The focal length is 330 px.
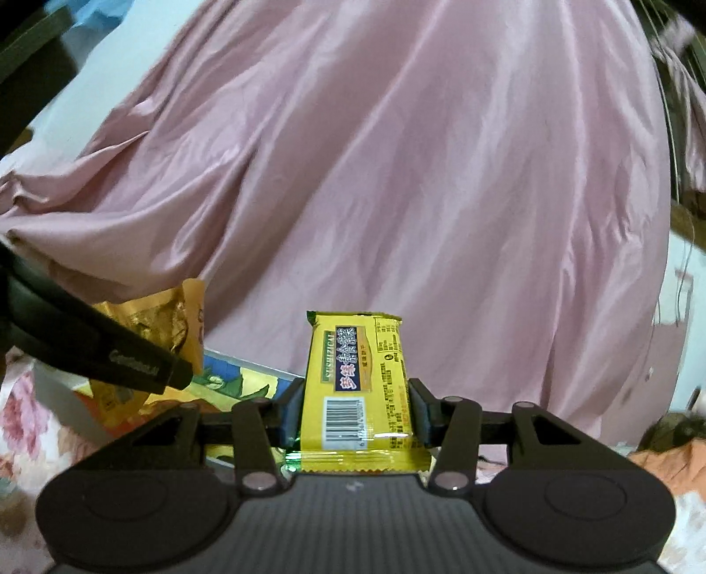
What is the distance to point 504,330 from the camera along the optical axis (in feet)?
1.575

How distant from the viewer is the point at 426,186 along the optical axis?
1.461 ft

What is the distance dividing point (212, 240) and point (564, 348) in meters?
0.590

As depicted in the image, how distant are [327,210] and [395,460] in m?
0.464

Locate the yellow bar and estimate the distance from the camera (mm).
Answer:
[358,384], 134 mm

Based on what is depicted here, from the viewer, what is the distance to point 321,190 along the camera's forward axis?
0.519 metres

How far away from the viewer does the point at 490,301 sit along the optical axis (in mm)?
469

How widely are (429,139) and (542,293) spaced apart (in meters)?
0.316

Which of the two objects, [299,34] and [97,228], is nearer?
[97,228]

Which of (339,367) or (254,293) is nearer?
(339,367)

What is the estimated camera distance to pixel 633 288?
404 millimetres

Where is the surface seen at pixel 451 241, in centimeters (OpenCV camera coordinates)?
(13.3, -9.2, 43.9)

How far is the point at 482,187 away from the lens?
0.423 metres

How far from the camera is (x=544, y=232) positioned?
0.464 metres

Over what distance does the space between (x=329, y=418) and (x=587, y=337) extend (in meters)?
0.512

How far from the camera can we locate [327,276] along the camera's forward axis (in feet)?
1.628

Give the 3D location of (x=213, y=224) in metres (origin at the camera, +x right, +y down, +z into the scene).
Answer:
(-0.194, -0.111, 0.404)

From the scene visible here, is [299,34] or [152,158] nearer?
[152,158]
